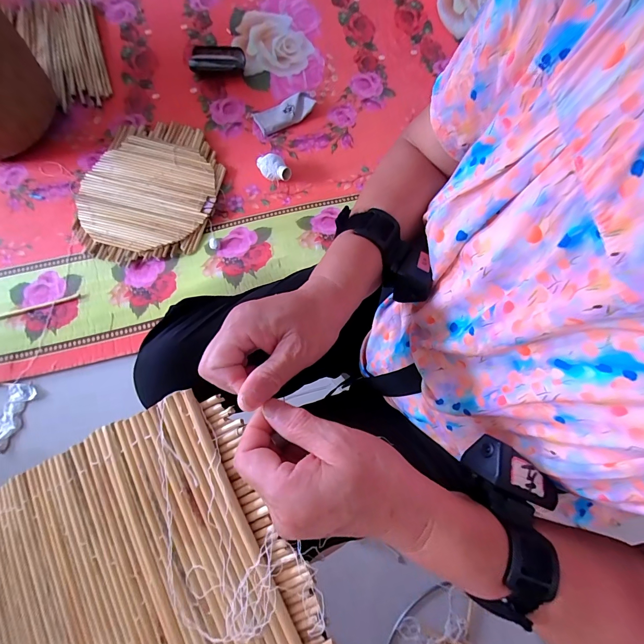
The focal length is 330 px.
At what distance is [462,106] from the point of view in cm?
26.1

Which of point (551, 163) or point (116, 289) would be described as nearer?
point (551, 163)

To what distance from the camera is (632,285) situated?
0.508 ft

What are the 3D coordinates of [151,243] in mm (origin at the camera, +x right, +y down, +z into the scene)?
(-397, -183, 777)

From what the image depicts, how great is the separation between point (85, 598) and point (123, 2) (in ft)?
4.749

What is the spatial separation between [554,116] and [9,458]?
38.22 inches

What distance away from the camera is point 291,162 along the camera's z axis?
0.853m

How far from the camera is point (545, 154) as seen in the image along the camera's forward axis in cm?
19.0

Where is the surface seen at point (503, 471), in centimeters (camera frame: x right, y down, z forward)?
(12.1, 10.0, 22.3)

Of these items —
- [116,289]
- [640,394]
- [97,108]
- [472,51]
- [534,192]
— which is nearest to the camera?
[640,394]

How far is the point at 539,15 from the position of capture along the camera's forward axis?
195 millimetres

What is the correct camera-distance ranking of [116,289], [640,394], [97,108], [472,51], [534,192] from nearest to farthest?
[640,394], [534,192], [472,51], [116,289], [97,108]

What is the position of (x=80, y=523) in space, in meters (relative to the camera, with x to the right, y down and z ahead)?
(-0.234, 0.195, 0.322)

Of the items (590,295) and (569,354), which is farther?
(569,354)

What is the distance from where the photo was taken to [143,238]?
780 millimetres

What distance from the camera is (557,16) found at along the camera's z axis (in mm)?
185

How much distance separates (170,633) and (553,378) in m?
0.373

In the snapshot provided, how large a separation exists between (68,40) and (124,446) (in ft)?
3.910

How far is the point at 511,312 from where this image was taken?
223 millimetres

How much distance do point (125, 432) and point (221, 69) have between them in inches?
38.35

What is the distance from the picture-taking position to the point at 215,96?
92.5 centimetres

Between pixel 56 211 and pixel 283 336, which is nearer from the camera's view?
pixel 283 336

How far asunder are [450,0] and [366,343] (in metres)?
1.298
